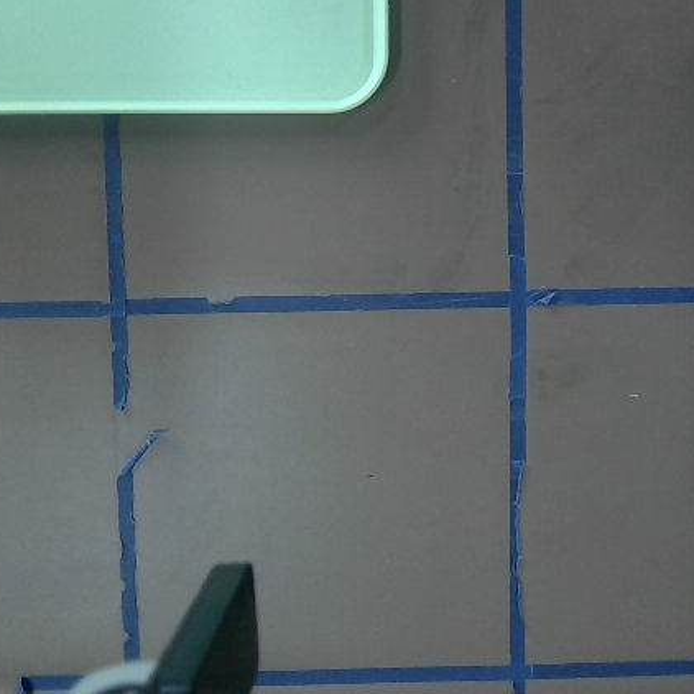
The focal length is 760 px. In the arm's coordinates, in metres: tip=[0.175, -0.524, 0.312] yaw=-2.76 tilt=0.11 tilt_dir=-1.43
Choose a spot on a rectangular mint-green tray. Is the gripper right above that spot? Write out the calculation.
Rectangular mint-green tray: at (125, 5)
Going straight down, the gripper lands at: (438, 397)
Gap right in the picture ≈ -0.177 m
Gap up in the picture ≈ 0.237 m
Picture right, in the arm's axes = (cos(yaw), sin(yaw)) = (cos(-2.76), sin(-2.76)) = (-0.928, -0.372)
Picture up, in the arm's axes = (-sin(yaw), cos(yaw)) = (0.372, -0.928)
Move = gap right × picture right + gap up × picture up = -0.177 × (-0.928, -0.372) + 0.237 × (0.372, -0.928) = (0.252, -0.154) m
Goal = tip + move = (0.175, -0.524) + (0.252, -0.154) = (0.427, -0.678) m
Distance to move = √(0.252² + (-0.154)²) = 0.295 m
Lined up (within 0.02 m)? 0.295 ≥ 0.02, so no
